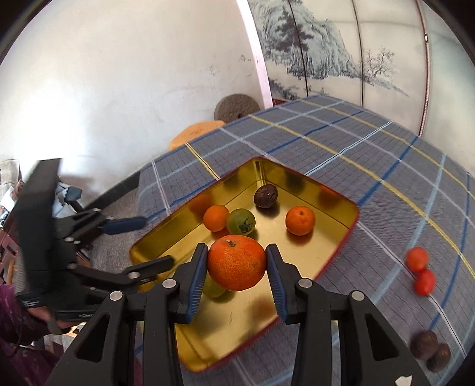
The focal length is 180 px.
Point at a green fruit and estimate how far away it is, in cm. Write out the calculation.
Position in the image: (241, 220)
Endpoints: (227, 219), (255, 223)
Span in pixels = sqrt((255 - 227)**2 + (223 - 219)**2) = 28 px
True span ~ 3.5 cm
Distance = focal length * true span / span in pixels = 180 * 3.5 / 28 = 22.5 cm
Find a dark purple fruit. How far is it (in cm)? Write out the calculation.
Position in the image: (266, 194)
Endpoints: (253, 196), (277, 196)
Span in pixels = 277 - 253 = 24 px
True span ~ 3.4 cm
Distance = focal length * true span / span in pixels = 180 * 3.4 / 24 = 25.5 cm
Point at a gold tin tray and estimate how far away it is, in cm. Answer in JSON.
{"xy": [226, 323], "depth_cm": 16.6}
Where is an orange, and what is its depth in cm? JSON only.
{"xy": [236, 257], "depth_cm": 10.5}
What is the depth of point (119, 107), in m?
1.167
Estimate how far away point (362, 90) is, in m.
0.767
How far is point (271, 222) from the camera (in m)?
0.247
